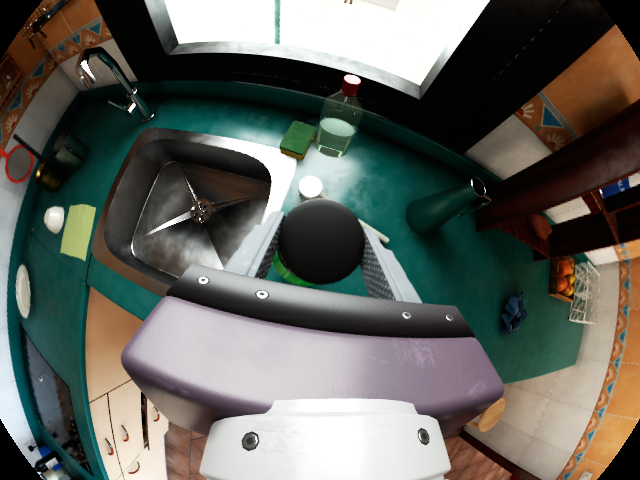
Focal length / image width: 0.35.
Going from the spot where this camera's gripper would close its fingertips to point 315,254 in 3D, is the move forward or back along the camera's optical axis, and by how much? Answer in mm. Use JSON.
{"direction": "back", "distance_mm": 25}

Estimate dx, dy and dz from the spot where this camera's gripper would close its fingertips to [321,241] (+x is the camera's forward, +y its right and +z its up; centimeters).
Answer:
(-2.3, 0.0, -0.7)

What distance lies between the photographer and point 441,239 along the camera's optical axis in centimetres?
53.4

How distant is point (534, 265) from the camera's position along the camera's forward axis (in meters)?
0.582

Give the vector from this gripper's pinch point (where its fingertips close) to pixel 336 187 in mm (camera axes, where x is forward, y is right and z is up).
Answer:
(335, 38, 121)

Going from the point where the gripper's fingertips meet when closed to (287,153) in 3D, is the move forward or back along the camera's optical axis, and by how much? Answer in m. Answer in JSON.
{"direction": "forward", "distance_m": 0.322}

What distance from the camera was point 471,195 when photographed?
0.336 m

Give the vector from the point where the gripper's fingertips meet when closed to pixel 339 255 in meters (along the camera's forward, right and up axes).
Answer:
(-0.023, 0.013, -0.017)

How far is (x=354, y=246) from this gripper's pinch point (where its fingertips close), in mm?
34

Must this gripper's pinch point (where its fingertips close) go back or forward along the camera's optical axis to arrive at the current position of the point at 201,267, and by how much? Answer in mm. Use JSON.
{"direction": "back", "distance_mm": 114}

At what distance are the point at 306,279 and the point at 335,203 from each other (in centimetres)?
6.2

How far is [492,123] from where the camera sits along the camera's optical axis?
1.207ft

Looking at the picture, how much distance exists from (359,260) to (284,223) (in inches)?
2.46

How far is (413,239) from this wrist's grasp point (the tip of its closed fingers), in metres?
0.410

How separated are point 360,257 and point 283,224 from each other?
6.3 cm

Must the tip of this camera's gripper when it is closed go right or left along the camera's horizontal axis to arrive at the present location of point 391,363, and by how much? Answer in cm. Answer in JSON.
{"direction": "right", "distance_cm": 1.8}

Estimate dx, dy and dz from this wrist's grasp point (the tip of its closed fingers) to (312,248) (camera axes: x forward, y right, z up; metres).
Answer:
(-0.024, -0.007, -0.012)

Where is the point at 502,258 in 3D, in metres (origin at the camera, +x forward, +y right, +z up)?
(0.558, 0.607, -0.062)

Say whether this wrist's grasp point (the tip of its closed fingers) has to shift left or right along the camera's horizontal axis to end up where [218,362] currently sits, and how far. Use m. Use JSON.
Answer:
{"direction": "left", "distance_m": 0.024}

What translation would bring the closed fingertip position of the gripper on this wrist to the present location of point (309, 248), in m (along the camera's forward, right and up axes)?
(-0.025, -0.009, -0.012)
